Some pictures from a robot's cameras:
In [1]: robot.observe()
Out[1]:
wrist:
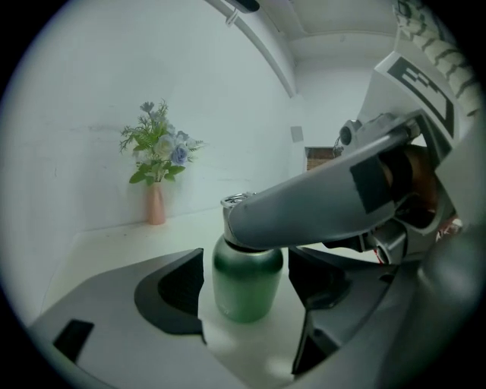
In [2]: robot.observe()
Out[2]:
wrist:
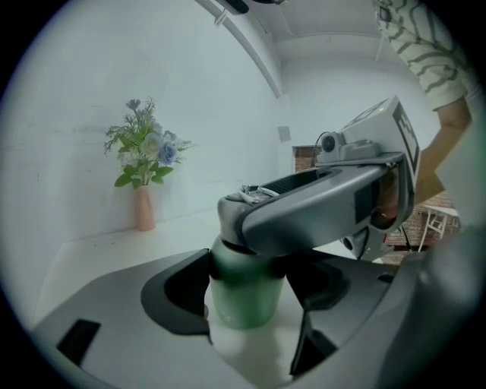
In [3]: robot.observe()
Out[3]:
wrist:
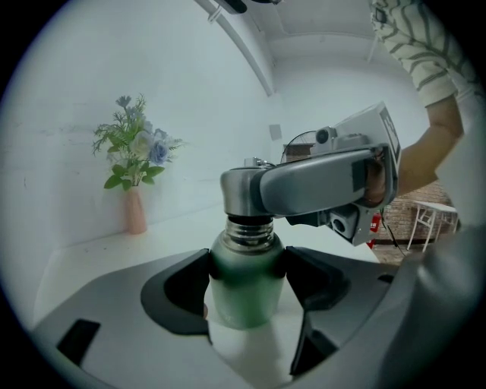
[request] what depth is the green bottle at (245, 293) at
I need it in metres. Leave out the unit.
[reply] 0.083
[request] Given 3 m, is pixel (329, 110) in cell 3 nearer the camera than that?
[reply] yes
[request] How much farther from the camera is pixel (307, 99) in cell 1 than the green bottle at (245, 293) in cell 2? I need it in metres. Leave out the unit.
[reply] 1.119
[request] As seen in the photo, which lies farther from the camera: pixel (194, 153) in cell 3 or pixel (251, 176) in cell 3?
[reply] pixel (194, 153) in cell 3
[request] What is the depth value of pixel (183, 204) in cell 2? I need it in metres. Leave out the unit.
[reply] 0.406
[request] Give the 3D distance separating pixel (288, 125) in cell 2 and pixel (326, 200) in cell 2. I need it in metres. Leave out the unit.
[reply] 1.660
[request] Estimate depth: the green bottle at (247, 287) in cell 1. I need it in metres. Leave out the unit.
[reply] 0.080
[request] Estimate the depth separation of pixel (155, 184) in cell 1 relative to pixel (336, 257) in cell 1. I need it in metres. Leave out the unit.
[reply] 0.216
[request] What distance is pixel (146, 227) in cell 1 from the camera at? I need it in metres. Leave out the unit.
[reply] 0.260
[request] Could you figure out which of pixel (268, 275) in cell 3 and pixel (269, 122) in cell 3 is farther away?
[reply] pixel (269, 122) in cell 3
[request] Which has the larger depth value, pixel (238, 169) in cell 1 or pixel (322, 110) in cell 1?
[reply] pixel (322, 110) in cell 1
